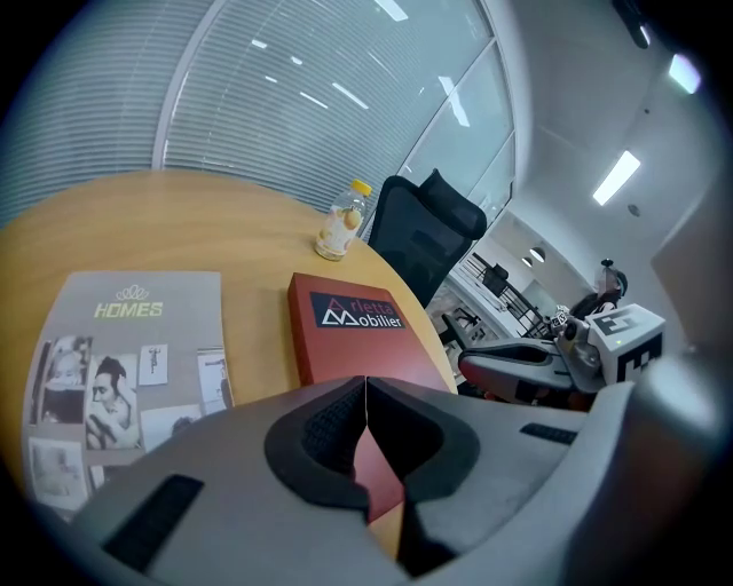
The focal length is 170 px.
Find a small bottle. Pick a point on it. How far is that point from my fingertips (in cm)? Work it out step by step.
Where the fingertips would meet: pixel (377, 373), depth ≈ 11.0 cm
Small bottle: pixel (345, 219), depth ≈ 30.3 cm
Forward = object depth − fingertip depth = 30.3 − 11.0 = 19.3 cm
Right of the fingertips ≈ -4.5 cm
Down from the fingertips ≈ -19.2 cm
Total distance = √(forward² + right² + down²) = √(19.3² + (-4.5)² + (-19.2)²) = 27.6 cm
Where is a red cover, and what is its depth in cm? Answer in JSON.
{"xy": [349, 330], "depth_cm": 18.7}
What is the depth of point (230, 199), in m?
0.339
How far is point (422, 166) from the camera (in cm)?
95.6
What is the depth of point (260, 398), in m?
0.119
